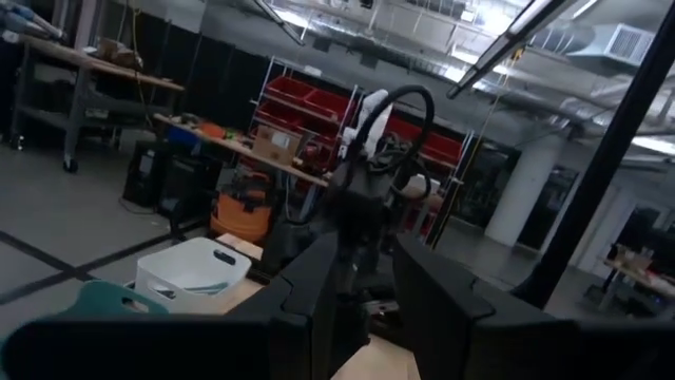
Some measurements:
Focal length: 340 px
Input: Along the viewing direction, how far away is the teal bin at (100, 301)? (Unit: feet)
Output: The depth is 1.6 ft.
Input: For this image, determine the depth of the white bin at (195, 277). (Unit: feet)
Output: The camera is 2.4 ft from the white bin at (195, 277).
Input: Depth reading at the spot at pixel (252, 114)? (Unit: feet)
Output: I'd say 14.4 ft.
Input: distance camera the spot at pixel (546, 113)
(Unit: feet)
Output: I'd say 15.8 ft.
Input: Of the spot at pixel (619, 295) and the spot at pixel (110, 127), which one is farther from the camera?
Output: The spot at pixel (619, 295) is farther.
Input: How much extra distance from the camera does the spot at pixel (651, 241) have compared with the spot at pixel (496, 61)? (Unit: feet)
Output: About 4.0 ft further away.
